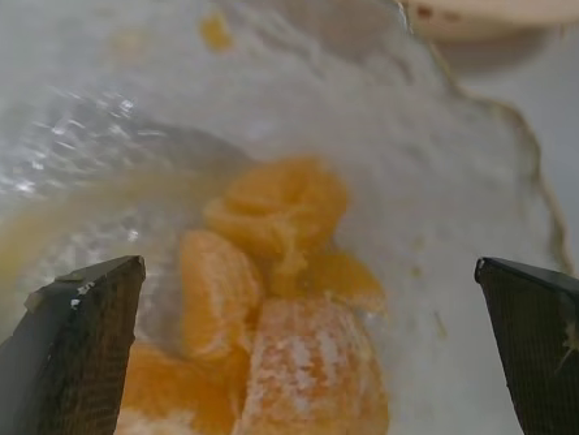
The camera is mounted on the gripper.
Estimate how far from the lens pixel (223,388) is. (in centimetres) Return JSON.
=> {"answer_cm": 11.9}
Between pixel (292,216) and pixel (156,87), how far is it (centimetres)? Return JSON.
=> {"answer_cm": 6.1}
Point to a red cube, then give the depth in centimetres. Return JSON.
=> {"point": null, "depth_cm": null}
